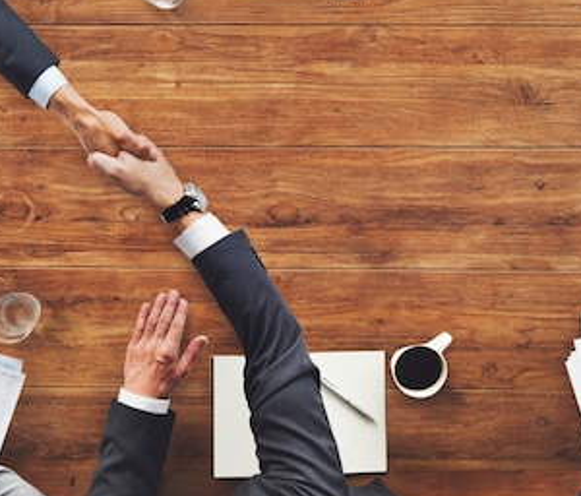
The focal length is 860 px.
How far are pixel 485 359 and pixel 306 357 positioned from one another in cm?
36

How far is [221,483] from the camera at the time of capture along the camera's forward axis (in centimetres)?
172

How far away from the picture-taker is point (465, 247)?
5.55 ft

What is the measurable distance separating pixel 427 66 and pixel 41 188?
2.63ft

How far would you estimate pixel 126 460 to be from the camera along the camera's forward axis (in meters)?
1.62

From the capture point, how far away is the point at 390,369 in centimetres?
169

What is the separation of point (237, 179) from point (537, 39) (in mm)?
660

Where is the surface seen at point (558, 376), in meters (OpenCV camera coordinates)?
(0.53, 0.25, 1.70)

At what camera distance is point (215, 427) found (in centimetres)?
170

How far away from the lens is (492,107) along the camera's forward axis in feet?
5.49

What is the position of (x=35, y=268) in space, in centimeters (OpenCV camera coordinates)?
(-50, 4, 171)

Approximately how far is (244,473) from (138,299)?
1.29 ft

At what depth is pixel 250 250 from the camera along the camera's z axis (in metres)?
1.64

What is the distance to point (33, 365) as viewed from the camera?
1714 mm

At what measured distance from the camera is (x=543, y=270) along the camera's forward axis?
1689 mm

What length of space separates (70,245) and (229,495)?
1.89ft

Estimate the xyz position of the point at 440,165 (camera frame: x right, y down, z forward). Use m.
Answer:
(0.30, -0.16, 1.68)

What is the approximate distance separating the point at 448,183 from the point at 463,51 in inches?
10.4
